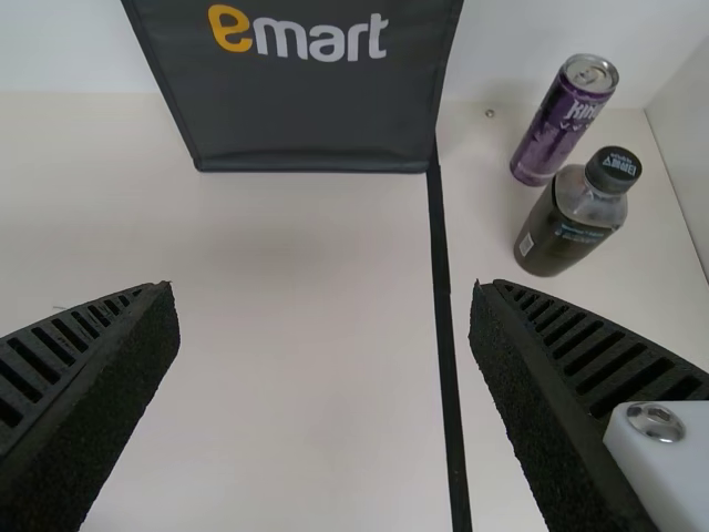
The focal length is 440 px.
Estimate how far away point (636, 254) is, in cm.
51.1
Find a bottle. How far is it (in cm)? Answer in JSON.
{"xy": [572, 217], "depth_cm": 39.0}
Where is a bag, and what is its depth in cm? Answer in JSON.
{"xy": [320, 122], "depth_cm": 46.7}
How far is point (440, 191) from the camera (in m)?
0.54
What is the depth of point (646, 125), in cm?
60.2
